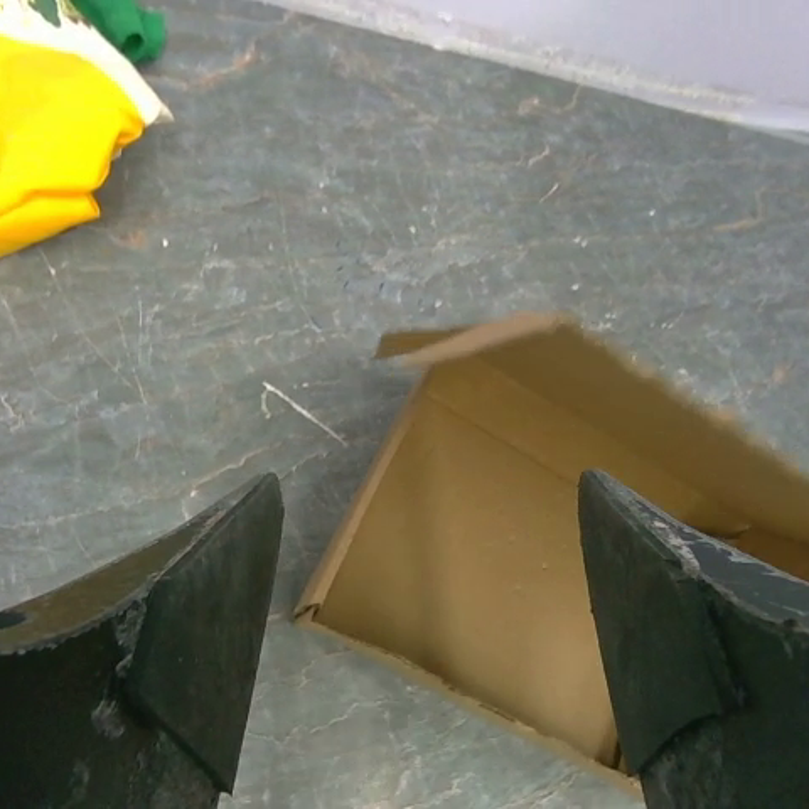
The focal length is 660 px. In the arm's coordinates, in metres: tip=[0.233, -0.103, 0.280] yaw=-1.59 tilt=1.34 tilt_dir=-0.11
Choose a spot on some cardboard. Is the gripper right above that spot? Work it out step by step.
Cardboard: pixel (449, 577)
Spot straight below the gripper: (260, 627)
Offset right in the picture ≈ 0.117 m
Offset up in the picture ≈ 0.035 m
Picture right, in the arm's axes = (cos(yaw), sin(yaw)) = (cos(-1.59), sin(-1.59)) = (-0.019, -1.000)
Picture up, in the arm's axes = (-sin(yaw), cos(yaw)) = (1.000, -0.019)
Move = offset right × picture right + offset up × picture up = 0.117 × (-0.019, -1.000) + 0.035 × (1.000, -0.019) = (0.033, -0.118) m
Goal = tip + move = (0.233, -0.103) + (0.033, -0.118) = (0.266, -0.221) m
Distance to move = √(0.033² + (-0.118)²) = 0.123 m
Lined up (within 0.02 m)? 0.123 ≥ 0.02, so no
